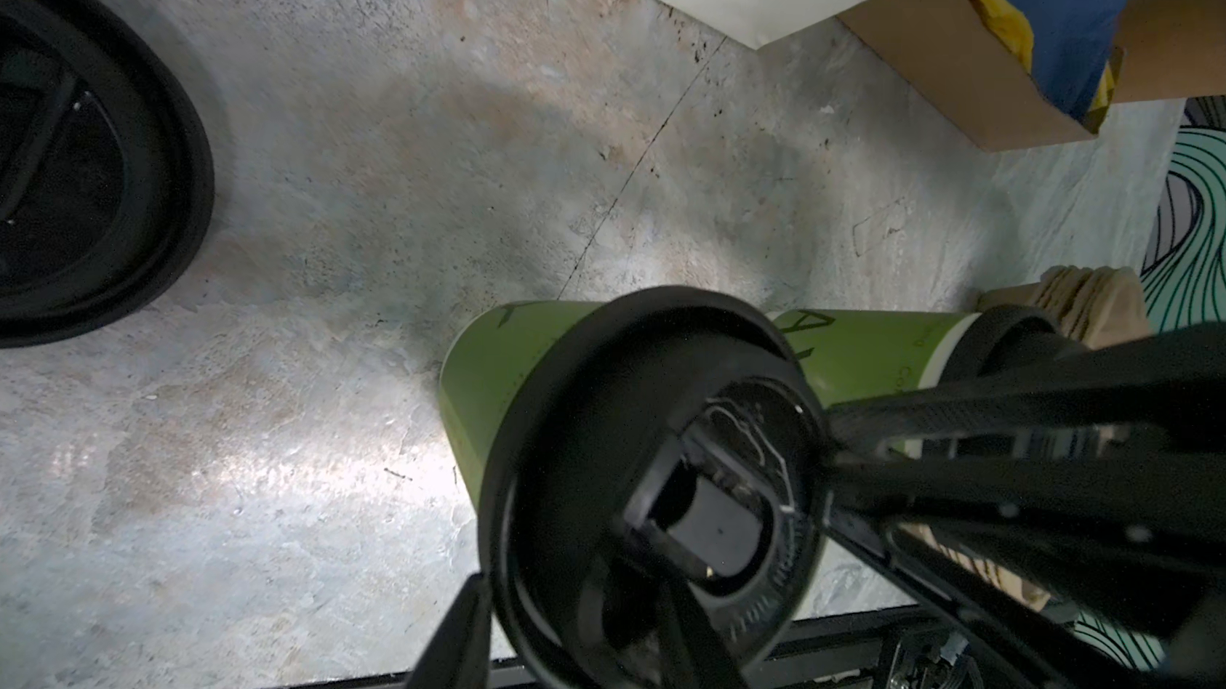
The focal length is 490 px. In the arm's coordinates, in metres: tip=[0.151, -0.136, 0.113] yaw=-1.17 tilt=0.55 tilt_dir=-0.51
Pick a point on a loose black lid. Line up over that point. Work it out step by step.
Loose black lid: at (15, 132)
Going straight down, the gripper lands at: (561, 600)
Gap right in the picture ≈ -0.099 m
Gap up in the picture ≈ 0.087 m
Picture right, in the arm's axes = (cos(yaw), sin(yaw)) = (cos(-1.17), sin(-1.17)) = (0.390, -0.921)
Picture up, in the arm's axes = (-sin(yaw), cos(yaw)) = (0.921, 0.390)
Move = gap right * picture right + gap up * picture up = -0.099 * (0.390, -0.921) + 0.087 * (0.921, 0.390) = (0.042, 0.125) m
Goal = tip + move = (0.151, -0.136) + (0.042, 0.125) = (0.193, -0.011) m
Distance to move = sqrt(0.042^2 + 0.125^2) = 0.132 m
Lined up already (within 0.02 m)? 0.132 >= 0.02, so no
